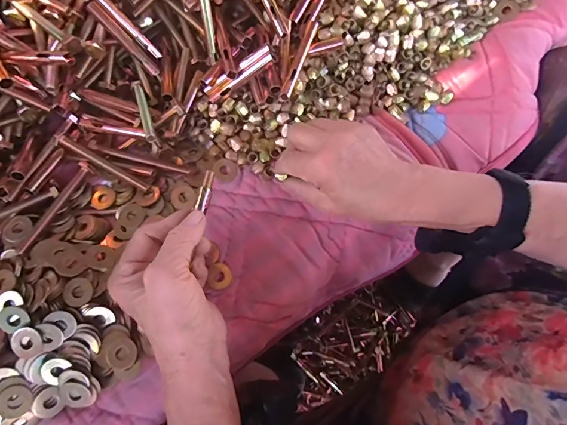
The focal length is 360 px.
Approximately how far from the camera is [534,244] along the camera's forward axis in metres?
0.29

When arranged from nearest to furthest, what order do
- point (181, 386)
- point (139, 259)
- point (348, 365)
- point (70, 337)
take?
point (181, 386), point (139, 259), point (70, 337), point (348, 365)

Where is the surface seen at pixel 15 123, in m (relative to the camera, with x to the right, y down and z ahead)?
(-0.272, -0.090, 0.348)

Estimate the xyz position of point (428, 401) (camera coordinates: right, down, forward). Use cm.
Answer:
(12.9, 17.0, 32.6)

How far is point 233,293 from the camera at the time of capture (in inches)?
12.77

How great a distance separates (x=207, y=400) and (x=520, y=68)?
444 mm

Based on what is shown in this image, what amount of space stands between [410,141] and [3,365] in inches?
16.53

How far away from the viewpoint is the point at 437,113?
40.8cm

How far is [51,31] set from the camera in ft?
1.05

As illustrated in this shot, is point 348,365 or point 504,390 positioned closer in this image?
point 504,390

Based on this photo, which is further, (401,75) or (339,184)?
(401,75)

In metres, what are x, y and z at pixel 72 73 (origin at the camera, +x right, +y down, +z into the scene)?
(-0.214, -0.141, 0.351)

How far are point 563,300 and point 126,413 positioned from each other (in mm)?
458

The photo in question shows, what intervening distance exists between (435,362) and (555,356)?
93mm

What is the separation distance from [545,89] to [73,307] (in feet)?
1.76

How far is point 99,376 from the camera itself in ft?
0.95

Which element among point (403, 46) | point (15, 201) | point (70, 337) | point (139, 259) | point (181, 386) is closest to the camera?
point (181, 386)

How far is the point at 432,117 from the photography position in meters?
0.40

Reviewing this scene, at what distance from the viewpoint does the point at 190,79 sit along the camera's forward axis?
1.236 feet

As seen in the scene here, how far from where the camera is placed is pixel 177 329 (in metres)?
0.23

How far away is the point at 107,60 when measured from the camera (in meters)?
0.37

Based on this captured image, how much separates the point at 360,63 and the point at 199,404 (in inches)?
14.00

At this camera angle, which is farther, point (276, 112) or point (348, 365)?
point (348, 365)
